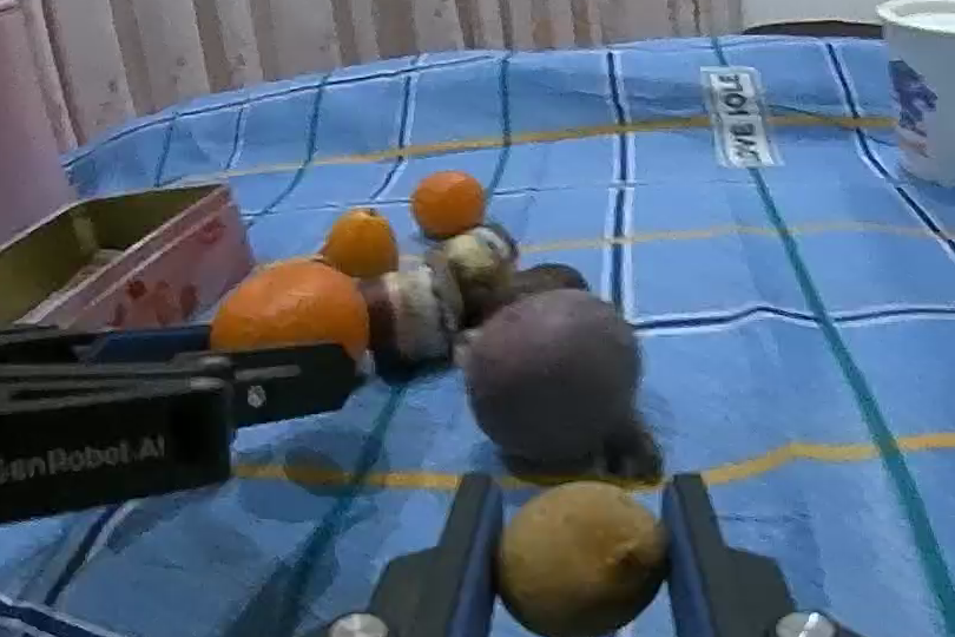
Input: Would light from a torch held at the small brown fruit located at (x=580, y=559) have to travel right or left across the picture to reach the large orange located at (x=298, y=299)?
Output: left
Input: Answer true or false: the small brown fruit located at (x=580, y=559) is to the left of the large orange located at (x=298, y=299).
Output: false
Input: Under the rule 'ignore the large orange located at (x=298, y=299) unless it is the nearer of it and the small brown fruit located at (x=580, y=559) to the lens', is the large orange located at (x=298, y=299) ignored?
Output: yes
